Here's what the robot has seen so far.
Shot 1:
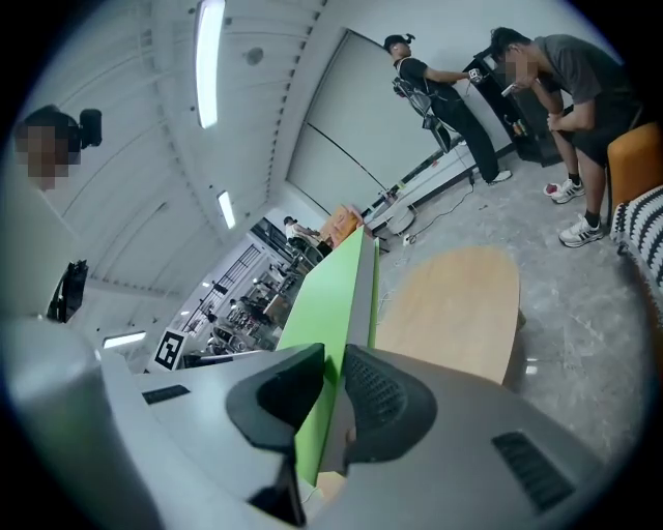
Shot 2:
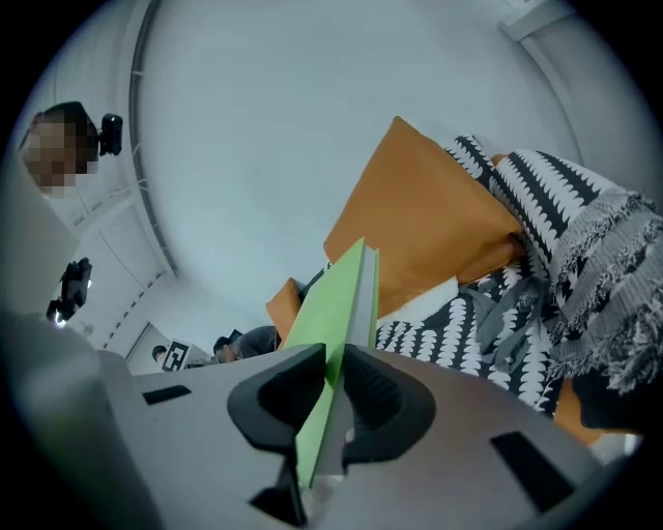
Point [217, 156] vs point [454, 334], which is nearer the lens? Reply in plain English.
Point [454, 334] is the nearer one.
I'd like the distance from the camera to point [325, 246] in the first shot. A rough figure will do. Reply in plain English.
The camera is 10 feet from point [325, 246] in the first shot.
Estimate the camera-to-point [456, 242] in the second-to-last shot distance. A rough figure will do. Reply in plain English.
Looks like 4 feet.
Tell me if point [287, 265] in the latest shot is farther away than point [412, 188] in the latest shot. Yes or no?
yes
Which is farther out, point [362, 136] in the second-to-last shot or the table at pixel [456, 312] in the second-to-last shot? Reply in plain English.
The farther one is point [362, 136] in the second-to-last shot.
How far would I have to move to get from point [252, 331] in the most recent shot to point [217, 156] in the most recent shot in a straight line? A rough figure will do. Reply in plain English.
They're about 5 feet apart.
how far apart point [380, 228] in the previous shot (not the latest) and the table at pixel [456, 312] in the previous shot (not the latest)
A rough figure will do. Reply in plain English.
I'd say 11 feet.
